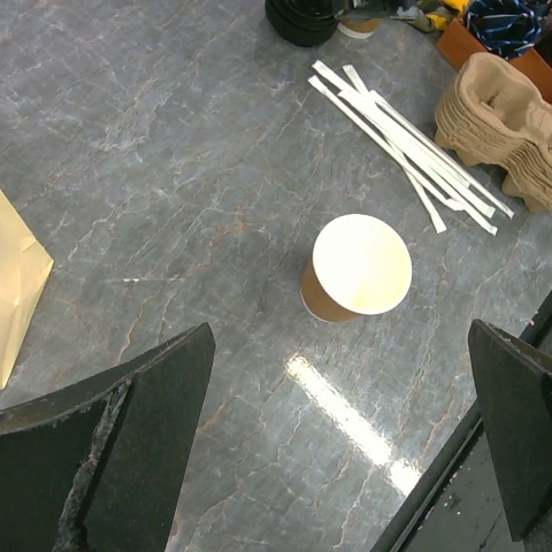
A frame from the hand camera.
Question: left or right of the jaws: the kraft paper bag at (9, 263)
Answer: left

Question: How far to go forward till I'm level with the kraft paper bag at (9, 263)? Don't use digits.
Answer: one hundred twenty millimetres

